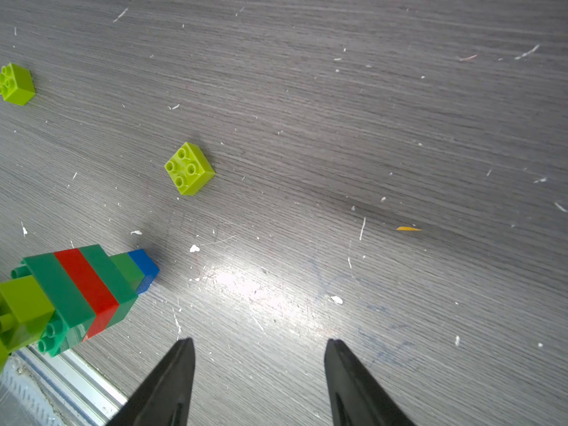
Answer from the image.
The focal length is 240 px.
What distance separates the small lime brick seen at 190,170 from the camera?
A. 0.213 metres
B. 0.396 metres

A

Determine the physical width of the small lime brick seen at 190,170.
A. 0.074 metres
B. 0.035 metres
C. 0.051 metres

B

